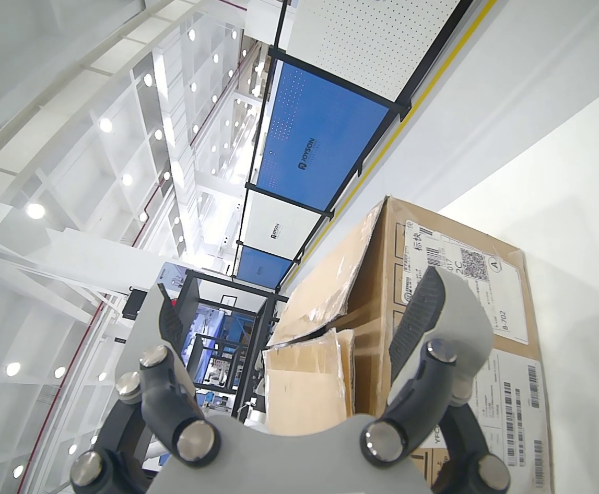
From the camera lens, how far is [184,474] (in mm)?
55

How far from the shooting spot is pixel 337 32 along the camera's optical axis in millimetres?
1765

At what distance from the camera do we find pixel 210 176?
22.545ft

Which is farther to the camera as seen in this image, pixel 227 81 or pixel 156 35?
pixel 227 81

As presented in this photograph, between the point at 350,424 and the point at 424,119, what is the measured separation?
2.125 metres

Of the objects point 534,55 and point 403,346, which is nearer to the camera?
point 403,346

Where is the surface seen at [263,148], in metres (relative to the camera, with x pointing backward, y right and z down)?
(-2.617, -0.401, -0.951)

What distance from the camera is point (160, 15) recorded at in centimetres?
461.8

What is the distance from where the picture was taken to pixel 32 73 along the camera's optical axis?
3282 millimetres

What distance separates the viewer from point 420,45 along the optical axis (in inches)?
68.91

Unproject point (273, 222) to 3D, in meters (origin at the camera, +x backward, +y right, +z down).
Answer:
(-3.462, -0.401, -0.254)

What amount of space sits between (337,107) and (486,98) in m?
1.218

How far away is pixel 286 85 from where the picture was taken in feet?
6.908

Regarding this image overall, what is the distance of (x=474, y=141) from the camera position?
1.244 meters

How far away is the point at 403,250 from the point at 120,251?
471.0 cm

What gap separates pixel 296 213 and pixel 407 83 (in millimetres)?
1823

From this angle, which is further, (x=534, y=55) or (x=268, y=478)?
(x=534, y=55)

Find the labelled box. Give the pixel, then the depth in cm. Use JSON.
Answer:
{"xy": [378, 274], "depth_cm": 19.3}
